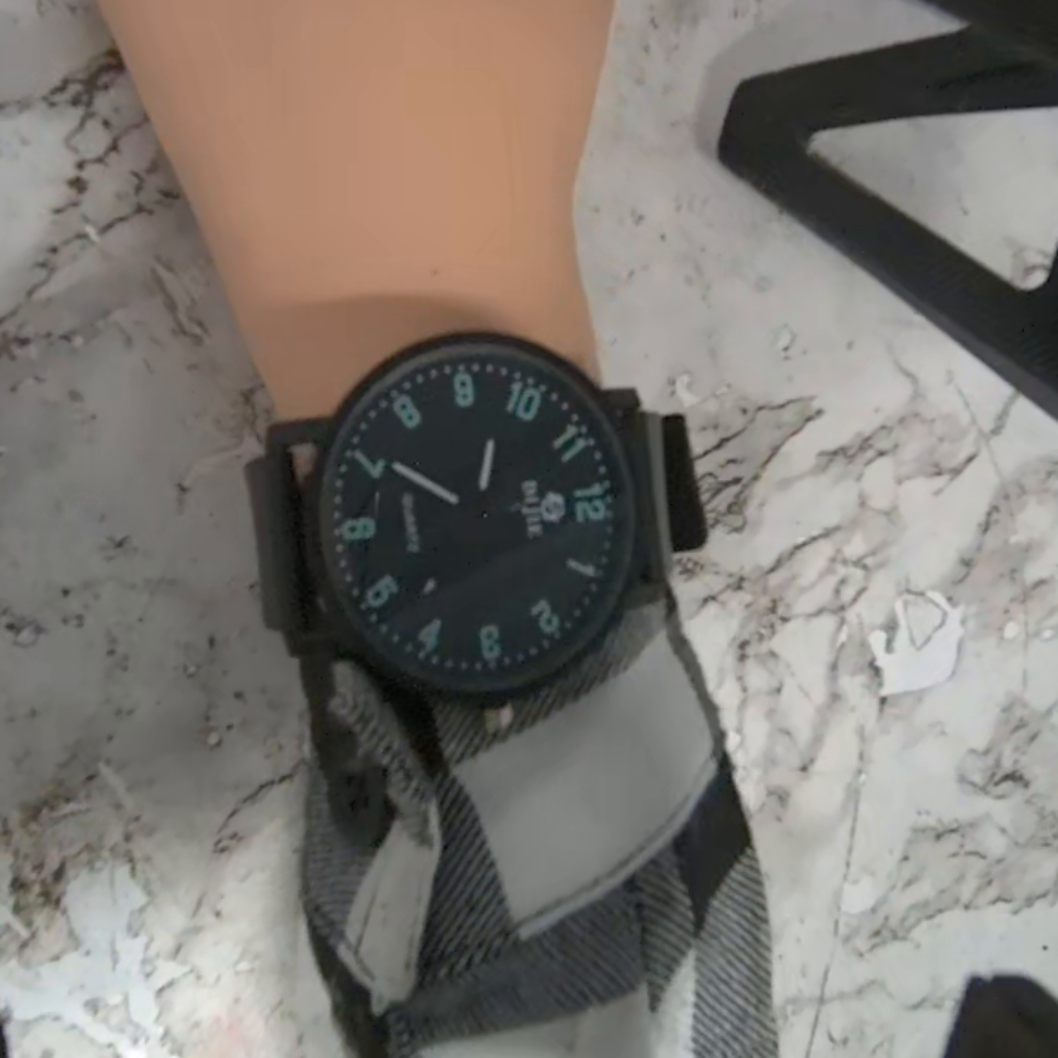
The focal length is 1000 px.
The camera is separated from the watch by 11.8 cm.
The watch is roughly 5.2 cm across.
